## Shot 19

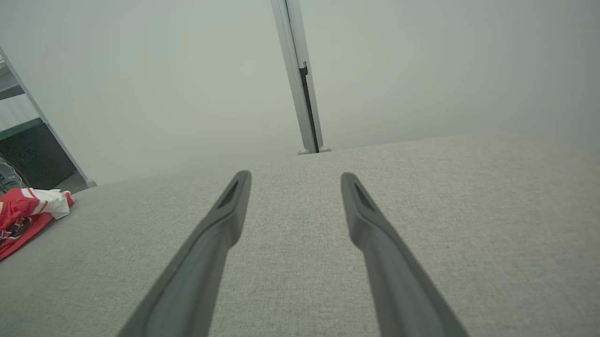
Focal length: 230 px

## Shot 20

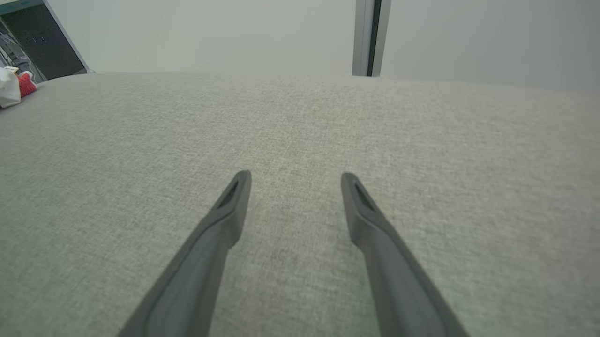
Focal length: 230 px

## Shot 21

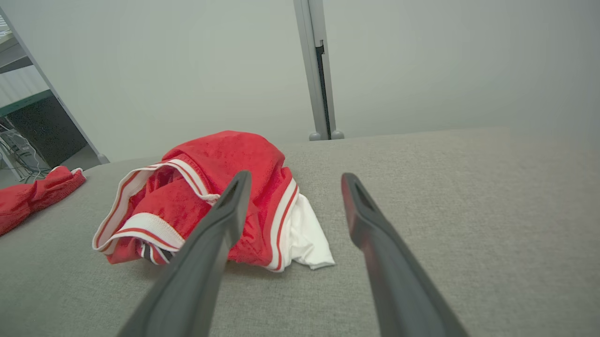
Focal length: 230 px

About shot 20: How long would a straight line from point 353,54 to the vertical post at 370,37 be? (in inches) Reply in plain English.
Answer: I'd say 1.9 inches.
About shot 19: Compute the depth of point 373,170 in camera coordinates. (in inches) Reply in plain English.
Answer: 13.0 inches.
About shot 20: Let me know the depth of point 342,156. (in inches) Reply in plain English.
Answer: 5.6 inches.
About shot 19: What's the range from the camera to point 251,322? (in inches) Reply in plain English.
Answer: About 7.1 inches from the camera.
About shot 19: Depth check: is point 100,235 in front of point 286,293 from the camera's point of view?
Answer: No
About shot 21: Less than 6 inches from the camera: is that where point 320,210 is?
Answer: No
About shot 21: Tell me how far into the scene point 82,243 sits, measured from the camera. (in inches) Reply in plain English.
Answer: Estimated at 11.7 inches.
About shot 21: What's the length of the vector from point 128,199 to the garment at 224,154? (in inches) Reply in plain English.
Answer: It comes to 4.3 inches.
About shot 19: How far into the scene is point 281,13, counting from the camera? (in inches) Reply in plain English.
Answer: Maybe 22.3 inches.
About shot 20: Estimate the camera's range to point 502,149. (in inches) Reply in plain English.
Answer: Approximately 5.4 inches.
